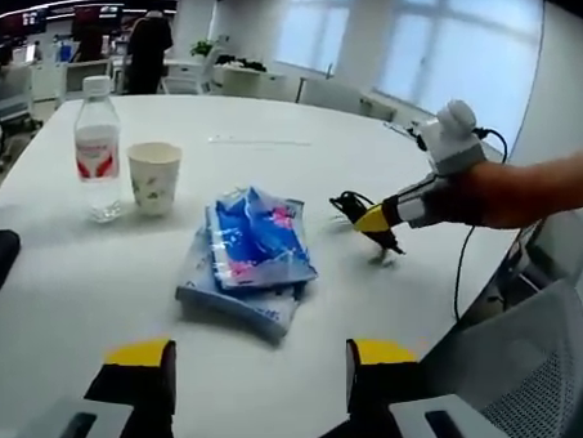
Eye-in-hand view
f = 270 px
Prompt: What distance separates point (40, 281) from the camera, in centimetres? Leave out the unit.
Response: 17.8

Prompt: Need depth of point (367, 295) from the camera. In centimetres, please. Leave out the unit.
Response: 29.9

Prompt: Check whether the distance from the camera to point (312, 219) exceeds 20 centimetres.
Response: Yes

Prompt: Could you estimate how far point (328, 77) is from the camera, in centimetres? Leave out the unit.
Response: 331.1

